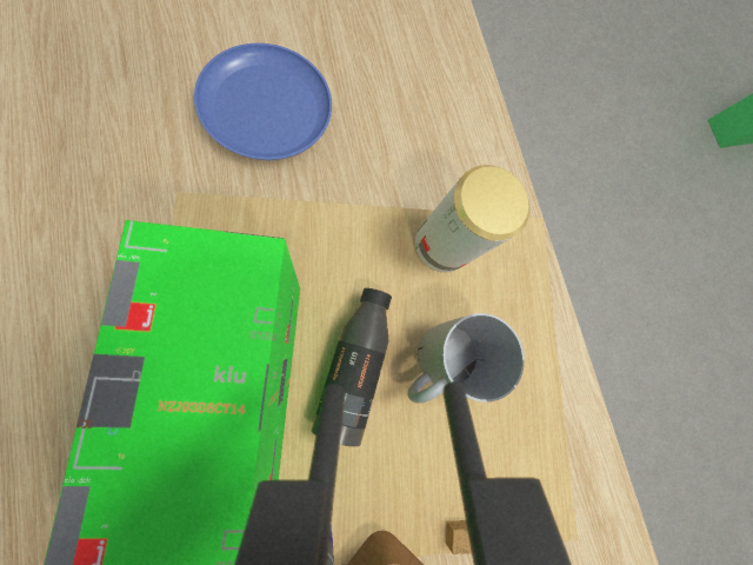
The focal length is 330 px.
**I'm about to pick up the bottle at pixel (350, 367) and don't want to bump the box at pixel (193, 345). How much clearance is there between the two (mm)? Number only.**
25

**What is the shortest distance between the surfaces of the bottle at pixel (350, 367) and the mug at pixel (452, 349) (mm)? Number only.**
29

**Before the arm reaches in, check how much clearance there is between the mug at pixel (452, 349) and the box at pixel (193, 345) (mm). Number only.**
110

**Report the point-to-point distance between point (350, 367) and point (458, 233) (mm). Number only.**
150

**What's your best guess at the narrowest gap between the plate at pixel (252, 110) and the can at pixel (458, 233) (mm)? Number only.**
148

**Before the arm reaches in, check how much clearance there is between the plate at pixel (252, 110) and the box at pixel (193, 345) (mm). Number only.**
131

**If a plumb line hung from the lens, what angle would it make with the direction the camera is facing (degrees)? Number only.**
15

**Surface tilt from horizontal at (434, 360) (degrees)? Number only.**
89

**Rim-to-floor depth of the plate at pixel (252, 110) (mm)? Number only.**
14

